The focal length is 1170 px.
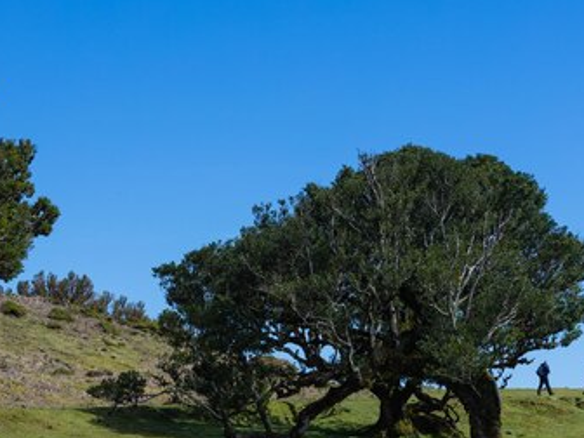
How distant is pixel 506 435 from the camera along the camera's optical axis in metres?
60.0

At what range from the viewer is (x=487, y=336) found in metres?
38.2

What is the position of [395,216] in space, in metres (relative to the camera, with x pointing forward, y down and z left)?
(41.50, -0.09, -3.66)

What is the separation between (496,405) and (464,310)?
3.39 m

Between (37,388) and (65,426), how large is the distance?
1260cm

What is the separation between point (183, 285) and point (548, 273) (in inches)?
640

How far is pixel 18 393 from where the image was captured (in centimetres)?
6248

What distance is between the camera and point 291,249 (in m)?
43.4

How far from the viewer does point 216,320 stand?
156ft

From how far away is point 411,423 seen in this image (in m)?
61.9

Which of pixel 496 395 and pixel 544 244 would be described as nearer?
pixel 496 395

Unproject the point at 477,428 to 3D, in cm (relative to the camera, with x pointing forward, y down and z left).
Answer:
(3922, 703, -621)

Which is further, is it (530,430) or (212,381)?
(530,430)

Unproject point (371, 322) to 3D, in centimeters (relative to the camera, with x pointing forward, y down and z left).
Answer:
(4012, 355, -271)

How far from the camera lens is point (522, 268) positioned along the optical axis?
4193 centimetres

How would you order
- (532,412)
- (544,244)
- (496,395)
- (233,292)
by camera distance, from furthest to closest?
(532,412)
(544,244)
(233,292)
(496,395)

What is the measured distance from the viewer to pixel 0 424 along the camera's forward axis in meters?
50.9

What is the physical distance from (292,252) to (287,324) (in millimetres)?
3629

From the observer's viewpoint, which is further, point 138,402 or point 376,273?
point 138,402

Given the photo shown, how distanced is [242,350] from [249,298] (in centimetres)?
220

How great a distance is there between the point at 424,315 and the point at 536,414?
3025 centimetres

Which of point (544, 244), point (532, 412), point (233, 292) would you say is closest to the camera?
point (233, 292)

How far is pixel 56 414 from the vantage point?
55.3m
